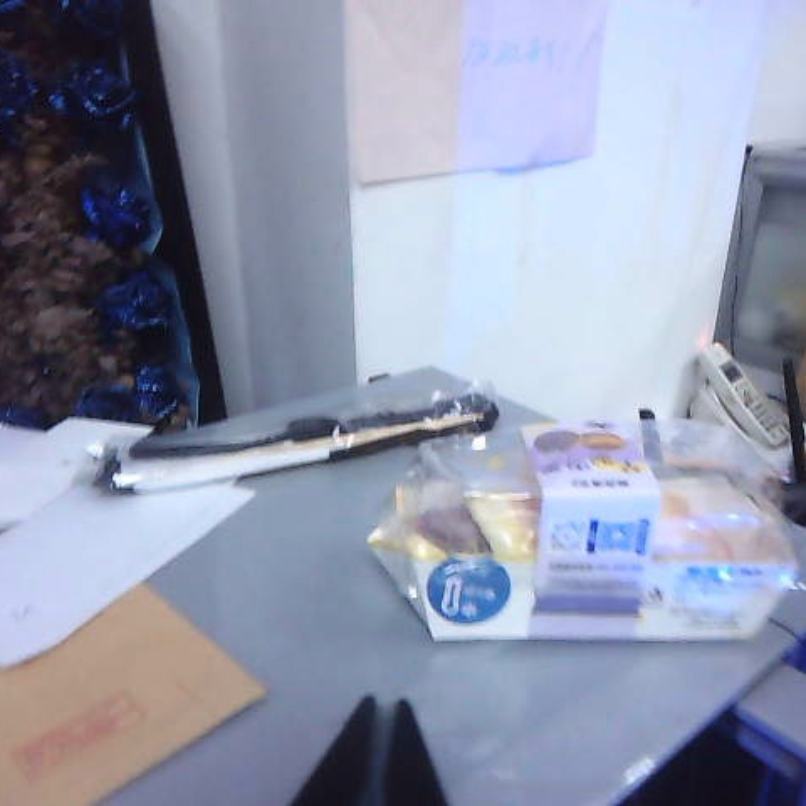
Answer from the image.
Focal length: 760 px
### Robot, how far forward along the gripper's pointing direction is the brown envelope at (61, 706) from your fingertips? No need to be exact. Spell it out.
One hundred three millimetres.

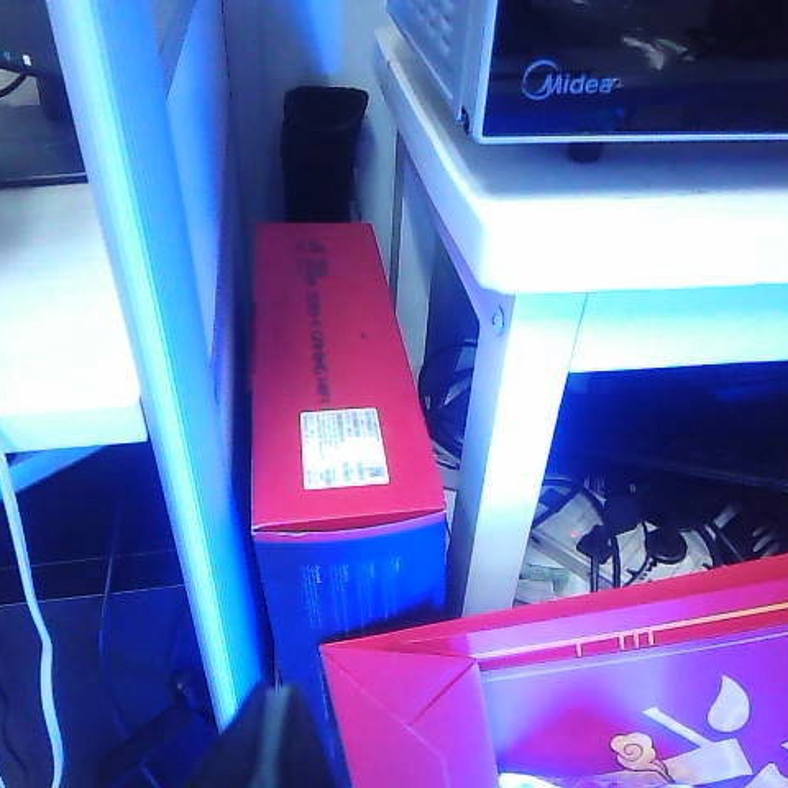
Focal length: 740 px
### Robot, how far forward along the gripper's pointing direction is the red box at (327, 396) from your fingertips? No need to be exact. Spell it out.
Three hundred sixty millimetres.

